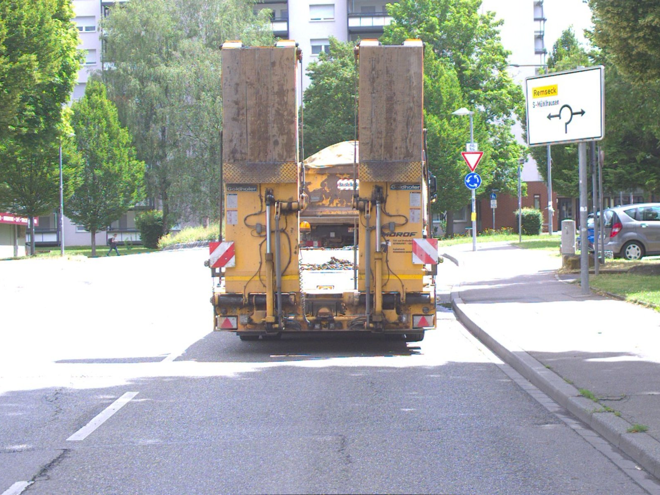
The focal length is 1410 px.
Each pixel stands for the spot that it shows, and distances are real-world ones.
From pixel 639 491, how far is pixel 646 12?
69.7 feet

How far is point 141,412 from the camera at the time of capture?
11390mm

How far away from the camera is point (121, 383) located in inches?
530

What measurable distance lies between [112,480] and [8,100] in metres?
38.6

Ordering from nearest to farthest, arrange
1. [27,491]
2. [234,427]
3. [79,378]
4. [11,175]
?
1. [27,491]
2. [234,427]
3. [79,378]
4. [11,175]

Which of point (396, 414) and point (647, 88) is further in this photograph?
point (647, 88)

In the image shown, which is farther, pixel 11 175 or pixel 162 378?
pixel 11 175

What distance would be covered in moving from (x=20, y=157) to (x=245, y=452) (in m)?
54.1

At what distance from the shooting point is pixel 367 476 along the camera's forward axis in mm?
8510

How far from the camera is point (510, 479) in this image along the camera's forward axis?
328 inches

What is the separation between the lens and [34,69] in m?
46.5

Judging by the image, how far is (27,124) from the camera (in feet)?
168

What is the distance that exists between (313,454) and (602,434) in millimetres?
2314

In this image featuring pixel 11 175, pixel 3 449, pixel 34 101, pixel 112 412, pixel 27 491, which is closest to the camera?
pixel 27 491

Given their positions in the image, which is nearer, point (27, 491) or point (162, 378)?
point (27, 491)

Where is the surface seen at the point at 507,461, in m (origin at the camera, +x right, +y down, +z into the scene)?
(1.13, 1.35, 8.99)

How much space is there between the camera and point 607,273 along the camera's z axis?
29.1m

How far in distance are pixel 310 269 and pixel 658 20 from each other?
11351 millimetres

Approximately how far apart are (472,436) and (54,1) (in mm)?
39784

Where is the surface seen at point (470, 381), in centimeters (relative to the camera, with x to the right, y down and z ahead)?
(134, 127, 1354)

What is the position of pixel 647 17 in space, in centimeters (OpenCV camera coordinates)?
(628, -452, 2785)

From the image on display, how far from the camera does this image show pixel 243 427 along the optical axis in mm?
10498

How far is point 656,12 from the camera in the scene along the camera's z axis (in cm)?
2780
